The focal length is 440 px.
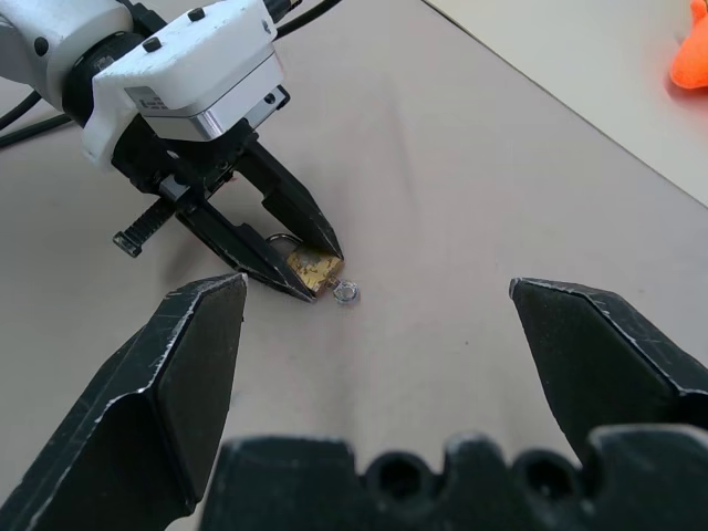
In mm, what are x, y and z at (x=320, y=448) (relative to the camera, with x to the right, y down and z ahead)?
(-4, 21, 51)

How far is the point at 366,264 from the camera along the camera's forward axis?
222 mm

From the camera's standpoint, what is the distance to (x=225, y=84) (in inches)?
5.30

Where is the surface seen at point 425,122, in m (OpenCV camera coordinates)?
(0.045, -0.089, 0.272)

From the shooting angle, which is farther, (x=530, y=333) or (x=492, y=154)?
(x=492, y=154)

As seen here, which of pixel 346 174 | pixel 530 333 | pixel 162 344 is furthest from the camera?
pixel 346 174

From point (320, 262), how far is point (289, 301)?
24 millimetres

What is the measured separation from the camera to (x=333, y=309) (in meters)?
0.210

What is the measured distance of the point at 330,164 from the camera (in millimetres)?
254

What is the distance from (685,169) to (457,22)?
186 millimetres

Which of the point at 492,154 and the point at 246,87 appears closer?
the point at 246,87

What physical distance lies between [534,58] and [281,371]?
27.7 cm

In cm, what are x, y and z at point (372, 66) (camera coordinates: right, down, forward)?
(1.4, -13.5, 29.9)

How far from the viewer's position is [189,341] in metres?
0.068

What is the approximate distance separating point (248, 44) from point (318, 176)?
11.7cm

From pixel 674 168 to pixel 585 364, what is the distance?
248 millimetres

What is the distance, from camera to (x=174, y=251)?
22.2 centimetres

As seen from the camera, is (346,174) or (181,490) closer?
(181,490)

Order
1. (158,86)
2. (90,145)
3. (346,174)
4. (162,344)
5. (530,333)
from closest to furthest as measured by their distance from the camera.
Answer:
(162,344), (530,333), (158,86), (90,145), (346,174)

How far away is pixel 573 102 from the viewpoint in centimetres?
28.6

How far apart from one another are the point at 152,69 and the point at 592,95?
27.8 cm

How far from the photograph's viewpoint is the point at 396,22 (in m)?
0.325

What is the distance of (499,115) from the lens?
278 mm
